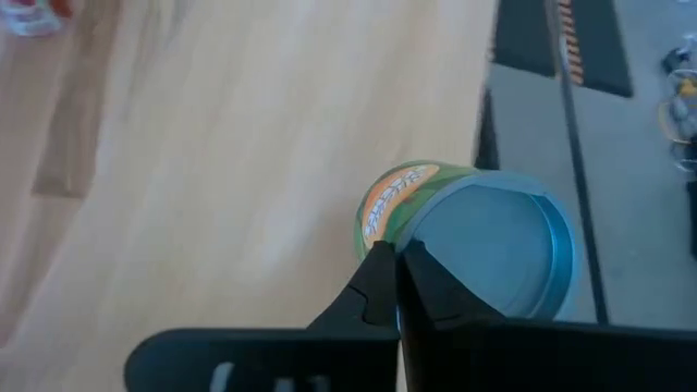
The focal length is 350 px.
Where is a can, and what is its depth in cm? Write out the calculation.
Position in the image: (485, 217)
Endpoints: (369, 189), (575, 269)
Size in the image = √((575 − 369)² + (269 − 189)²) = 221 px
Physical size ≈ 8.1 cm
Depth = focal length × physical size / size in the image = 350 × 8.1 / 221 = 12.8 cm
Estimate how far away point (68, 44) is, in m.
0.300
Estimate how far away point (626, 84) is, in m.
1.943
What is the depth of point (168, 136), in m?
0.172
